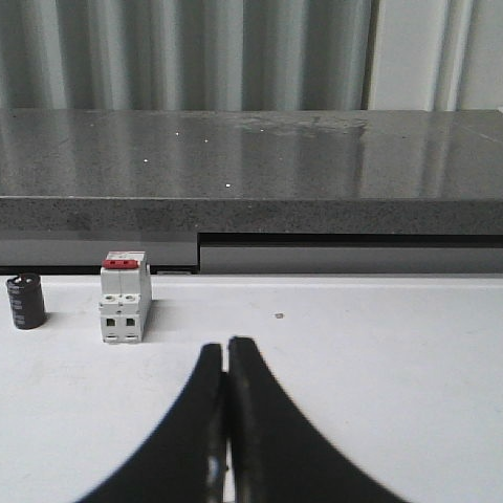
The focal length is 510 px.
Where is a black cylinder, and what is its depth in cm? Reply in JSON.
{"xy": [24, 290], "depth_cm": 47.6}
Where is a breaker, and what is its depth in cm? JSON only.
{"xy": [125, 303], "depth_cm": 45.5}
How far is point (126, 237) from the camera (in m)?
0.570
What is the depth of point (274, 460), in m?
0.069
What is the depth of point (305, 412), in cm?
39.1
